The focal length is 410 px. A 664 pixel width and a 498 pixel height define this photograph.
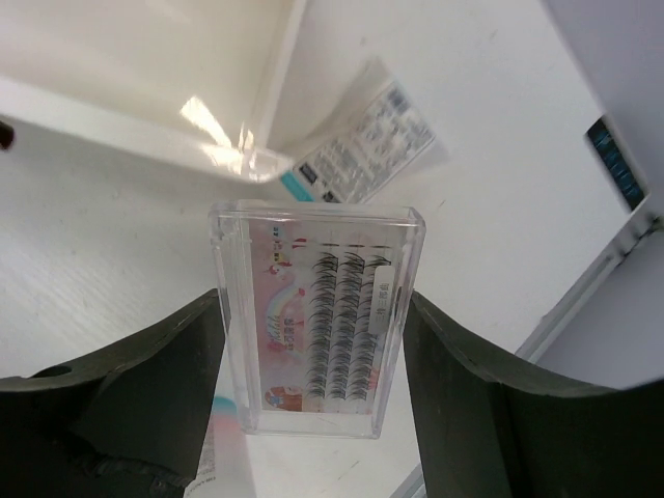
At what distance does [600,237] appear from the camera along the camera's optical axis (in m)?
0.437

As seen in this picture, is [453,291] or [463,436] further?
[453,291]

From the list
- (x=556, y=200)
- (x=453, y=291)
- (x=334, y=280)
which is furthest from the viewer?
(x=556, y=200)

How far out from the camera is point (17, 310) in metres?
0.282

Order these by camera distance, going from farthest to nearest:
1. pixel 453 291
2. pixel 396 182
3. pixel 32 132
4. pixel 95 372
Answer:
pixel 453 291 > pixel 396 182 > pixel 32 132 > pixel 95 372

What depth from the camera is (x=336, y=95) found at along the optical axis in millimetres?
337

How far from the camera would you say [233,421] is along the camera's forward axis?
0.296 metres

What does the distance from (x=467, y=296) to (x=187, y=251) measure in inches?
10.16

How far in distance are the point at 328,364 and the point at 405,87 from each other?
28.3 centimetres

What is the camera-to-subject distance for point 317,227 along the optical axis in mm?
124

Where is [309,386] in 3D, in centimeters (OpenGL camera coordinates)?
(-0.9, -5.2, -16.1)

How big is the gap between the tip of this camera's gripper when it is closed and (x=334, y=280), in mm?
18

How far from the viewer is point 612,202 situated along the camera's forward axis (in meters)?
0.438

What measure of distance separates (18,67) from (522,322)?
0.443 m

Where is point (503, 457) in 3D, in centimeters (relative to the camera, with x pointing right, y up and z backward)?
(2.6, -3.1, -6.2)

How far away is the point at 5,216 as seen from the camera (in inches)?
10.85

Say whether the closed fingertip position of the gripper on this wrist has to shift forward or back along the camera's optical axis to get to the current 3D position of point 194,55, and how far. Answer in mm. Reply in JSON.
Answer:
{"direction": "forward", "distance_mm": 77}

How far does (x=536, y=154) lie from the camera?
403 millimetres

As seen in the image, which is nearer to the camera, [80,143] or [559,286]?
[80,143]

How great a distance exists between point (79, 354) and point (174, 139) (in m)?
0.211

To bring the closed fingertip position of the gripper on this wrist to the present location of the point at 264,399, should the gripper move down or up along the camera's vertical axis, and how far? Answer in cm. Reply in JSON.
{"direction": "down", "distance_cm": 4.2}

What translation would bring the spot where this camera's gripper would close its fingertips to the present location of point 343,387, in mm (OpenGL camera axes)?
(11, -36, -12)

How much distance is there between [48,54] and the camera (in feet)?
0.680

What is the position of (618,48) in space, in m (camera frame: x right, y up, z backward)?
(0.267, 0.193, -0.374)

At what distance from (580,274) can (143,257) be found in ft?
1.407

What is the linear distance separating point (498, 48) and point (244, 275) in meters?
0.369

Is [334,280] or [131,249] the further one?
[131,249]
